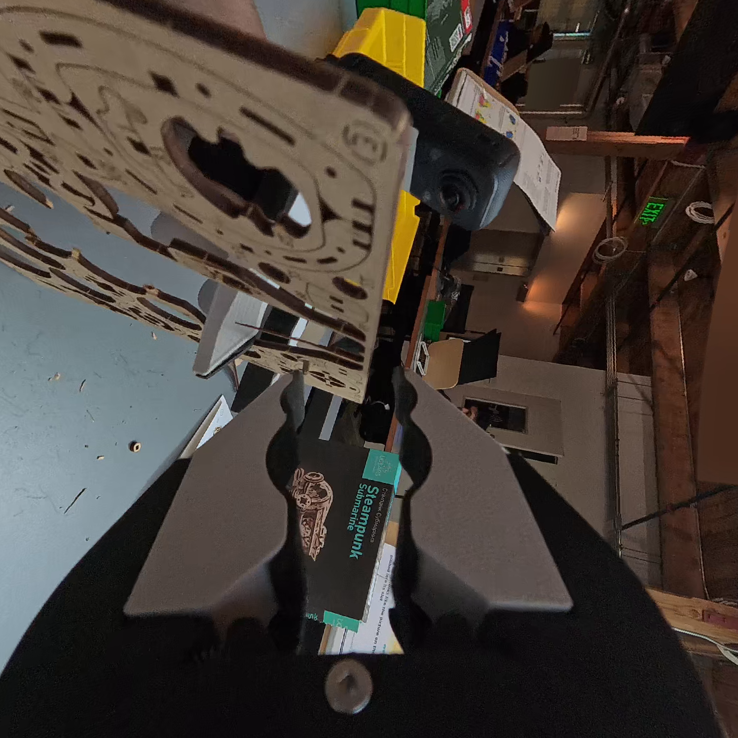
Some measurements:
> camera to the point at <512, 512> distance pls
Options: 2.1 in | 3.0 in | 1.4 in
3.0 in
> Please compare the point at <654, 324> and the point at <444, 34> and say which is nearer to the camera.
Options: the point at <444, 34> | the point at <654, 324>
the point at <444, 34>
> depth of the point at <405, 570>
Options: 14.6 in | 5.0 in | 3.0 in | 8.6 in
3.0 in
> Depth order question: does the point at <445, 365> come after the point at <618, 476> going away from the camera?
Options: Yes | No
No
